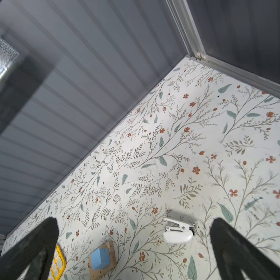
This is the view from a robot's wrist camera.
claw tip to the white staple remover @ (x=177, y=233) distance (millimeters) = 244
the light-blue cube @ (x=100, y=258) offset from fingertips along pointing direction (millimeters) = 135
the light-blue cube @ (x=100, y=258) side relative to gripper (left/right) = left
